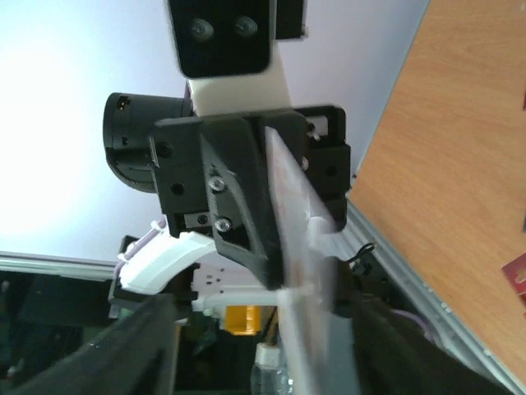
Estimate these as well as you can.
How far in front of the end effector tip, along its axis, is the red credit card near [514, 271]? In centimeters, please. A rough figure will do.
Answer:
24 centimeters.
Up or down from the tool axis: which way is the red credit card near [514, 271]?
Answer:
Down.
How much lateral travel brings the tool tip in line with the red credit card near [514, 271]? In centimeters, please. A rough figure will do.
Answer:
Right: 30 centimeters.
